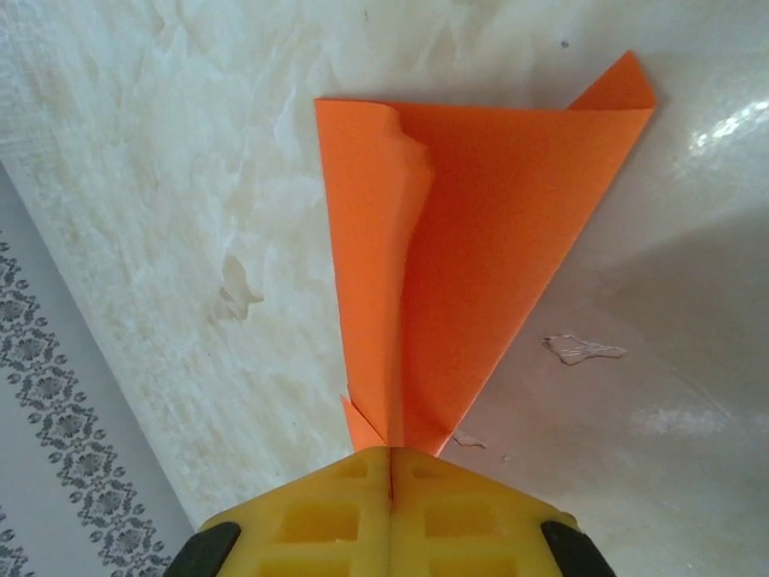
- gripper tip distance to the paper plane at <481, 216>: 55 mm
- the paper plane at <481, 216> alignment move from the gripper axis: 20 mm to the right, then 44 mm up
